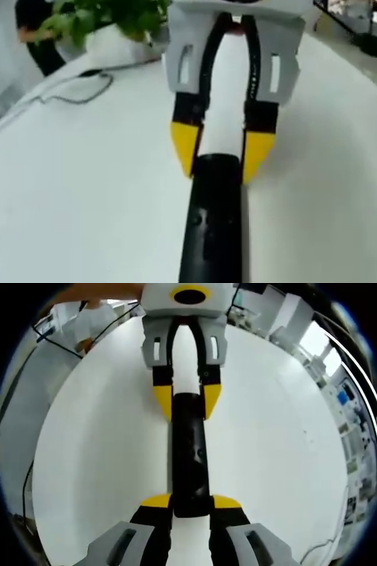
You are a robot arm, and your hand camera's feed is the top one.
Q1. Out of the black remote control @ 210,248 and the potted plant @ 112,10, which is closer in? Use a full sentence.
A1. For the black remote control @ 210,248 versus the potted plant @ 112,10, closer to the camera is the black remote control.

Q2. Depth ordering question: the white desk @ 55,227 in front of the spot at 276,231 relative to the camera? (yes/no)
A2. No

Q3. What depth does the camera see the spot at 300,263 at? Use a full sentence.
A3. Along the camera's viewing axis, the spot at 300,263 is 0.123m out.

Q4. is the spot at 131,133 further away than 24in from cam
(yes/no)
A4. No

